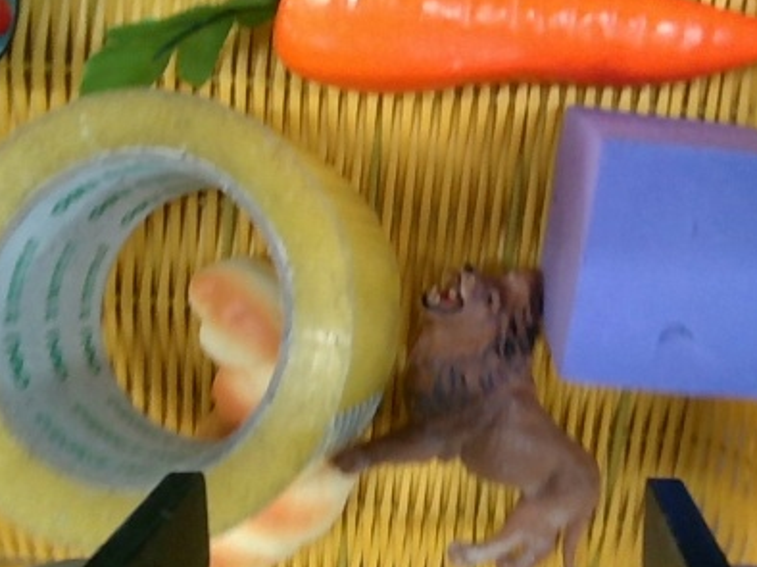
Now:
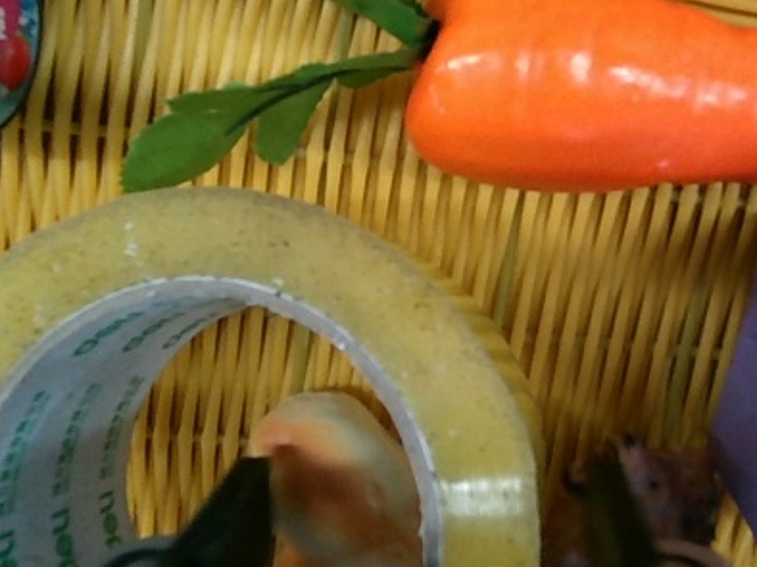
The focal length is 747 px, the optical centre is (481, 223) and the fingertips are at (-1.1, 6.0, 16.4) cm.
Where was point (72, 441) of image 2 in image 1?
[57, 282]
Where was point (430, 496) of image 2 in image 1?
[284, 279]
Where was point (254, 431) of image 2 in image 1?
[191, 285]
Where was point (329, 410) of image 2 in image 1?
[244, 265]
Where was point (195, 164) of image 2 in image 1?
[134, 81]
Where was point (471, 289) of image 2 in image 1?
[350, 175]
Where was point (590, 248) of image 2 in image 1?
[436, 142]
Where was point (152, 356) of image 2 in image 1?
[113, 229]
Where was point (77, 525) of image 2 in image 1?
[65, 344]
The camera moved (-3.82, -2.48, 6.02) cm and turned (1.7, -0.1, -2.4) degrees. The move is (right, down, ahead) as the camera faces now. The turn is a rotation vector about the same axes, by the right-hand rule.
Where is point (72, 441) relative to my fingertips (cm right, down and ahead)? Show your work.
Match in image 1: (57, 282)
Lens distortion: small
With the camera's turn undone = (57, 282) rotated by (-1.7, 0.1, 2.4) degrees = (55, 286)
Disparity in y = 286 − 441 = -155 px
Pixels from centre = 286 − 223 = 63 px
Depth = (focal length × move down − pixels from centre × move ahead) ÷ disparity = (747 × (-2.48) − 63 × 6.02) ÷ (-155) = (-1852.56 − 379.26) ÷ (-155) = -2231.82 ÷ (-155) = 14.4 cm
Right of the camera = (x − centre x) × depth ÷ focal length = (72 − 481) × 14.4 ÷ 747 = -7.9 cm
Down from the camera = (y − centre y) × depth ÷ focal length = (441 − 223) × 14.4 ÷ 747 = 4.2 cm
From the fingertips = (right, down, depth) − fingertips = (-7.9, 4.2, 14.4) − (-1.1, 6.0, 16.4) = (-6.8, -1.8, -2.0) cm
Between the fingers? no
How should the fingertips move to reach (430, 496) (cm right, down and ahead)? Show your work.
Match in image 1: (284, 279)
Lens distortion: small
With the camera's turn undone = (284, 279) rotated by (-1.7, 0.1, 2.4) degrees = (282, 293)
Disparity in y = 293 − 496 = -203 px
Pixels from centre = 293 − 223 = 70 px
Depth = (focal length × move down − pixels from centre × move ahead) ÷ disparity = (747 × (-2.48) − 70 × 6.02) ÷ (-203) = (-1852.56 − 421.4) ÷ (-203) = -2273.96 ÷ (-203) = 11.2 cm
Right of the camera = (x − centre x) × depth ÷ focal length = (430 − 481) × 11.2 ÷ 747 = -0.8 cm
Down from the camera = (y − centre y) × depth ÷ focal length = (496 − 223) × 11.2 ÷ 747 = 4.1 cm
From the fingertips = (right, down, depth) − fingertips = (-0.8, 4.1, 11.2) − (-1.1, 6.0, 16.4) = (0.3, -1.9, -5.2) cm
Between the fingers? no
